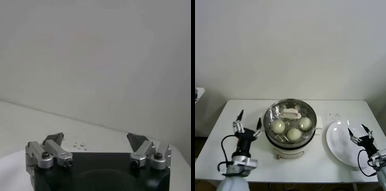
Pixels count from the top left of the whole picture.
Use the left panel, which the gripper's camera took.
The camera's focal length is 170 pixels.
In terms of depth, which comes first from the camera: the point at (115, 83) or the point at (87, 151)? the point at (87, 151)
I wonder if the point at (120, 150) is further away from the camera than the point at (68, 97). nope
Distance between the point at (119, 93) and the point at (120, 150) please ~18.4 centimetres
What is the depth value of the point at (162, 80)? ~52.6 centimetres
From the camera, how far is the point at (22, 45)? ~57.4 centimetres
